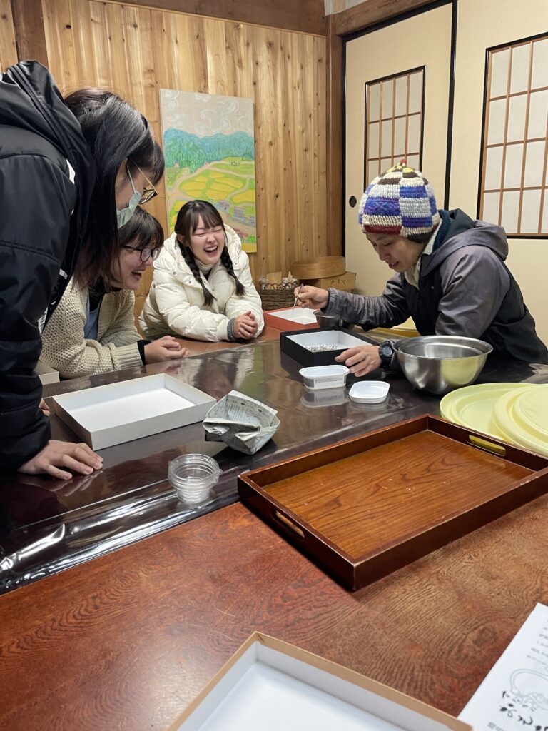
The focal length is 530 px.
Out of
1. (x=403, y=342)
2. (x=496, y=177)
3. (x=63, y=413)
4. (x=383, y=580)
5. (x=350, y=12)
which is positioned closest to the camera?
(x=383, y=580)

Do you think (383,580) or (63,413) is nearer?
(383,580)

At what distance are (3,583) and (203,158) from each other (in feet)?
12.6

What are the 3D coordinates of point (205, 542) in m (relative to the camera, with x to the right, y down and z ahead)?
(-0.10, 0.26, 0.78)

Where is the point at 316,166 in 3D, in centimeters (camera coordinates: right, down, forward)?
(38, -176, 473)

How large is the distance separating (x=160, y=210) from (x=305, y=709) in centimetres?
387

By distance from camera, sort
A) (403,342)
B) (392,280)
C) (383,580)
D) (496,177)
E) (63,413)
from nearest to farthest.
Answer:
(383,580)
(63,413)
(403,342)
(392,280)
(496,177)

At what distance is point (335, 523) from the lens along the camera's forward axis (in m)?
0.81

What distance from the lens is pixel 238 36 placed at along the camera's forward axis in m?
4.07

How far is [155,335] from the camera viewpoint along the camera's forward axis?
2.69 m

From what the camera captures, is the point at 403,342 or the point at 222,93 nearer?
the point at 403,342

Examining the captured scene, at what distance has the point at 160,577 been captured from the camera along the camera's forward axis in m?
0.71

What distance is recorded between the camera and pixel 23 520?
2.75ft

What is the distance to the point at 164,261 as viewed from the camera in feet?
8.60

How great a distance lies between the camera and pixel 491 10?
3.46m

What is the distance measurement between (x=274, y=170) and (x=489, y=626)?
4.34 m

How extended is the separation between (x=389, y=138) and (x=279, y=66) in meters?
1.07

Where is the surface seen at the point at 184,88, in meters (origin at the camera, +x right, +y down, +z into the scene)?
(-0.65, -2.02, 3.88)

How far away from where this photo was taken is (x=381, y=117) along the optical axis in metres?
4.41

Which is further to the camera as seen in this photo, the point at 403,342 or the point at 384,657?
the point at 403,342

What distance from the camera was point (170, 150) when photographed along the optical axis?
3.90 metres

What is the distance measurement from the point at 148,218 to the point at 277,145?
313 cm

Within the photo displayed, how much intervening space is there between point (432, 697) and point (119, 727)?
0.30 metres
